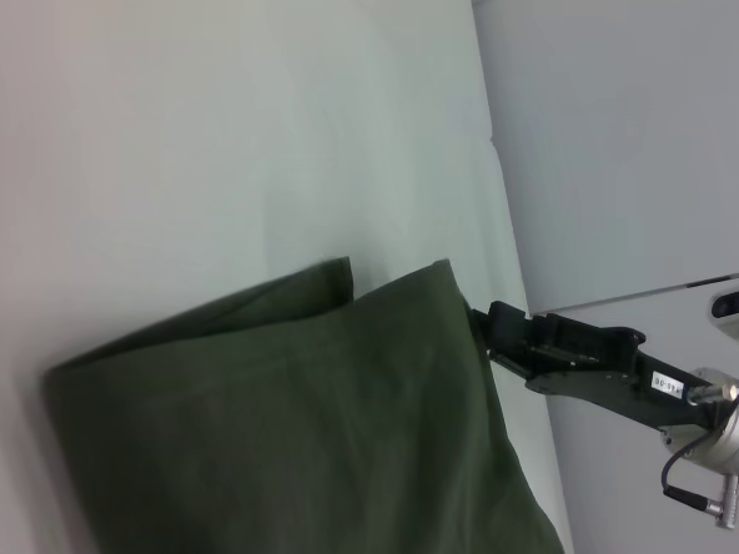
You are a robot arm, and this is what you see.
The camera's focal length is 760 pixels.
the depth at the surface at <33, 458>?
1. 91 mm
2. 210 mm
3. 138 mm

2

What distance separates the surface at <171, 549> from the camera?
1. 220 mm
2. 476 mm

1

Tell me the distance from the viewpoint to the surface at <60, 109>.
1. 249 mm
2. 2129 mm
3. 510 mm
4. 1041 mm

1

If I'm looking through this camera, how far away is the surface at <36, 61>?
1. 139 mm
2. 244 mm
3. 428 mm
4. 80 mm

2

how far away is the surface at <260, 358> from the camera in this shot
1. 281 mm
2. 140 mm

1

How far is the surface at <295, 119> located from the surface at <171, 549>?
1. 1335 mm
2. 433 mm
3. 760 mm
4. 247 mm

4

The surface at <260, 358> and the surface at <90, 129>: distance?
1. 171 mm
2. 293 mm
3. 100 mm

3

